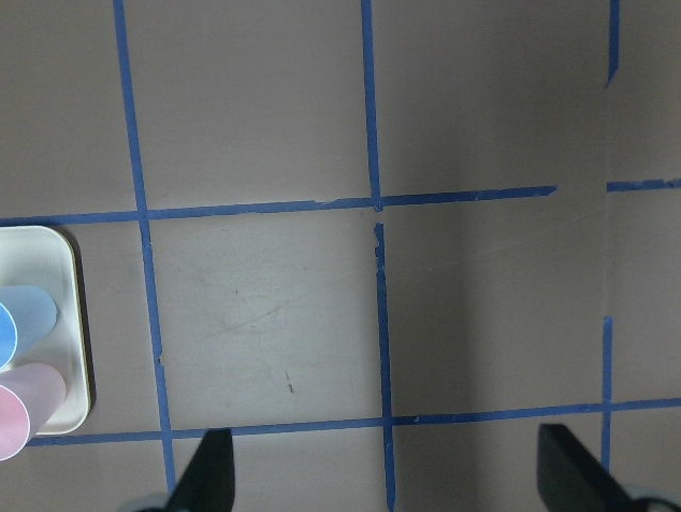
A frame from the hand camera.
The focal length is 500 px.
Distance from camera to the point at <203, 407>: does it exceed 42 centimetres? Yes
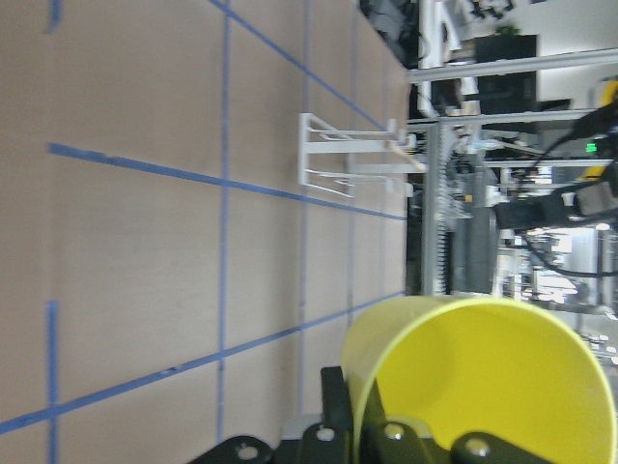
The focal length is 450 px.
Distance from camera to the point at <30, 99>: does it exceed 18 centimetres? Yes
